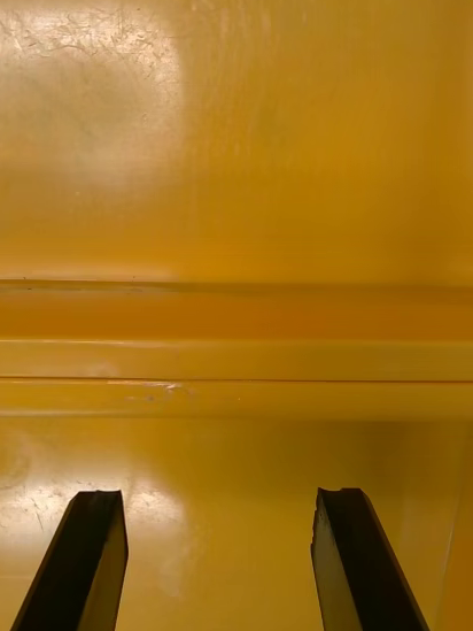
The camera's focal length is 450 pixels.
Input: Give the depth of the spot at column 393, row 500 relative to the camera.
Output: 25.6 cm
Input: the depth at the spot at column 441, row 404?
Output: 16.7 cm
Input: Can you tell how far the spot at column 198, row 546 is from the camera?
Output: 25.9 cm
